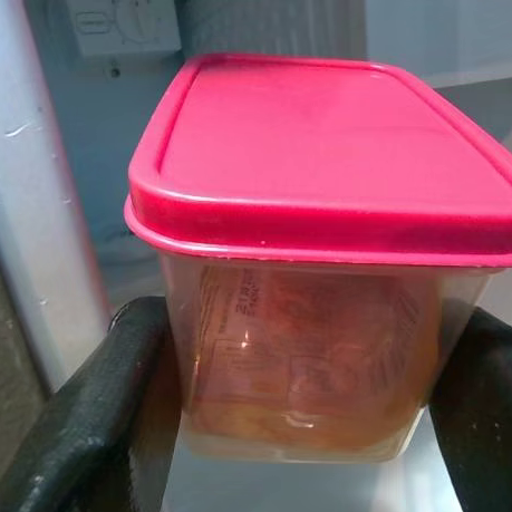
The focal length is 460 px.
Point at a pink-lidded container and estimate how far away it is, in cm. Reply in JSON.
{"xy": [328, 212], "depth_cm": 5.7}
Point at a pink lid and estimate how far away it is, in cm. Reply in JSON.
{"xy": [269, 158], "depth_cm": 7.2}
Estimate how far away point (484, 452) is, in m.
0.070
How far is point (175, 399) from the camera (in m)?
0.088
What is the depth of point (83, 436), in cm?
5.7
